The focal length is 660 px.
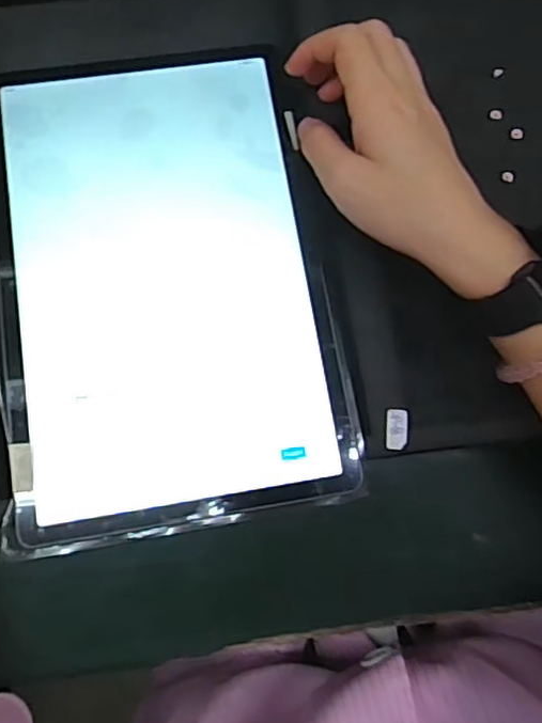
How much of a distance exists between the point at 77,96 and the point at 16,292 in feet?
0.379

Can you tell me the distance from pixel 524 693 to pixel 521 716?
23 mm

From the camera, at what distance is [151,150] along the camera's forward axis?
353 millimetres

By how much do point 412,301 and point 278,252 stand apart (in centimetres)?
7.5

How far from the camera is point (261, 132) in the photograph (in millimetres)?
357

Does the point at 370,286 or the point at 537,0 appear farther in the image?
the point at 537,0

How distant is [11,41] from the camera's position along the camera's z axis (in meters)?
0.360

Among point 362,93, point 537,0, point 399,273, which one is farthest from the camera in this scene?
point 537,0

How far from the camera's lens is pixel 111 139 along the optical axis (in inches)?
13.92

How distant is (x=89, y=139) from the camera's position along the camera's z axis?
1.158ft

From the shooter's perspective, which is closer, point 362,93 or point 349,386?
point 362,93

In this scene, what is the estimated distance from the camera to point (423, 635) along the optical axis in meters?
0.470

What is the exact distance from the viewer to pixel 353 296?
13.53 inches

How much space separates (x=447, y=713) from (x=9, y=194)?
0.339 metres

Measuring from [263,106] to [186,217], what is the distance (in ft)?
0.255

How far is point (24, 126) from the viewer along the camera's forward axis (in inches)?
13.81

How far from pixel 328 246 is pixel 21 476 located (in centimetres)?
19.1

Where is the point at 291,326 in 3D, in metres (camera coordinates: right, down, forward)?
(0.011, -0.019, 0.341)

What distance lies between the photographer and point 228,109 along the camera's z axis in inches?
14.10

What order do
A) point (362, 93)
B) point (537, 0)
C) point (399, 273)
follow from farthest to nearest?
1. point (537, 0)
2. point (399, 273)
3. point (362, 93)

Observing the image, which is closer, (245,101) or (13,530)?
(13,530)

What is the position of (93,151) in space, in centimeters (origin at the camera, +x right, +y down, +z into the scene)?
(-9.6, -11.5, 35.2)

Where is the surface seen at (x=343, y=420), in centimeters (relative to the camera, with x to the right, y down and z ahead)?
(3.7, 3.0, 33.4)
